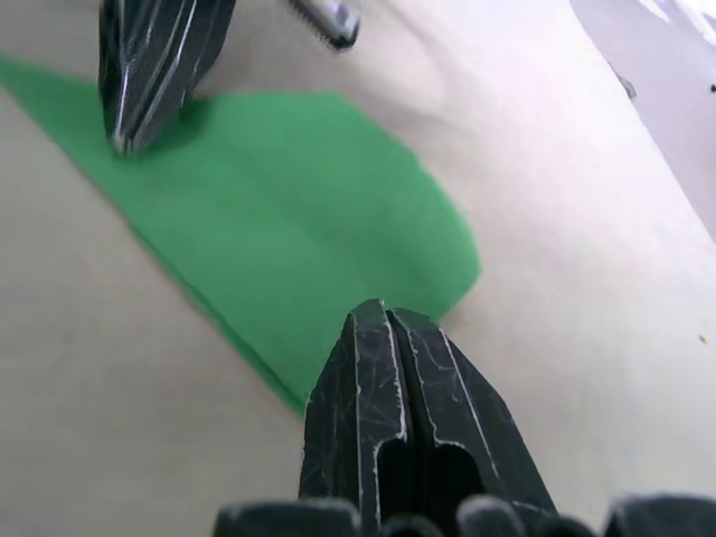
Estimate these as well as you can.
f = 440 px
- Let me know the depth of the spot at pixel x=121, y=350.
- About 86 millimeters
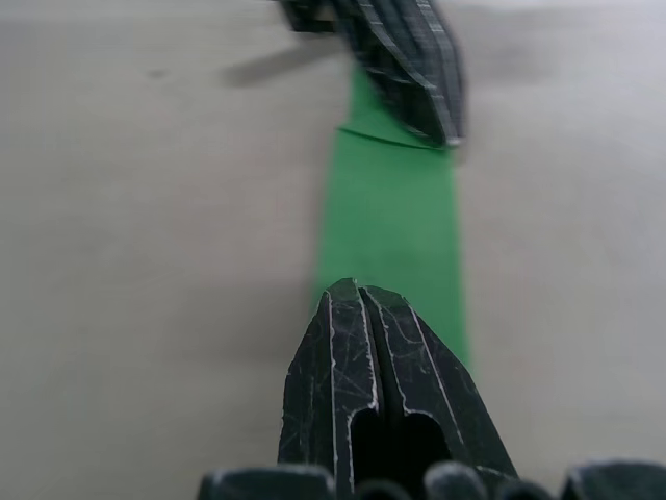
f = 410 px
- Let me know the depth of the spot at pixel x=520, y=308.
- About 96 millimeters
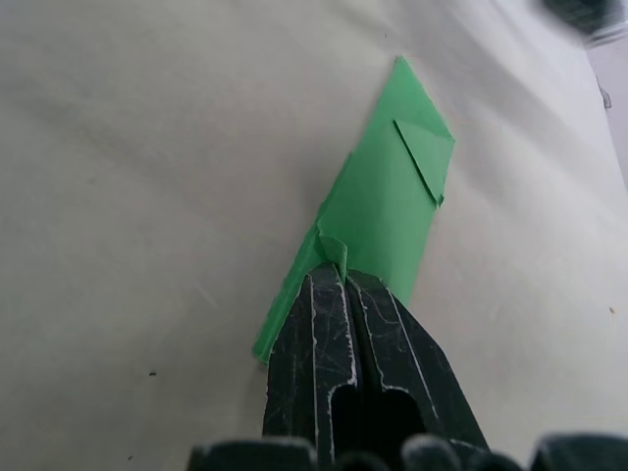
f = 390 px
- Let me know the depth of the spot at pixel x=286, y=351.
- About 69 millimeters
